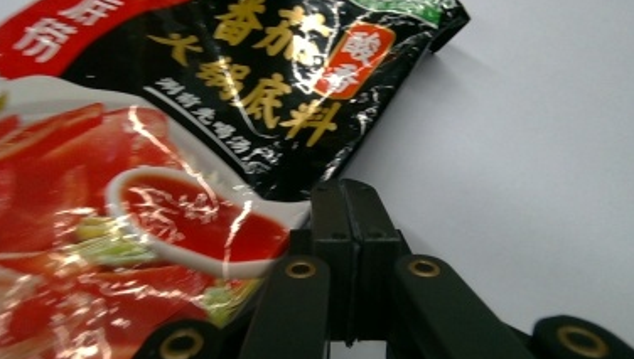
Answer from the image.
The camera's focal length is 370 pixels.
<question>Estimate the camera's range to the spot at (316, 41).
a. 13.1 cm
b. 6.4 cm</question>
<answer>a</answer>
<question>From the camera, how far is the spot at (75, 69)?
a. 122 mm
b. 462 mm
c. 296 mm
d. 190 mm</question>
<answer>a</answer>
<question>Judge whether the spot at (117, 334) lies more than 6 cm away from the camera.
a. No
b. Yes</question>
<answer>b</answer>
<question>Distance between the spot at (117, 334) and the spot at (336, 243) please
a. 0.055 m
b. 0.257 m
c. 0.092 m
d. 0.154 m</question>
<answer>a</answer>
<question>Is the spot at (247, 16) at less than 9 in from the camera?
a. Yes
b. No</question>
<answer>a</answer>
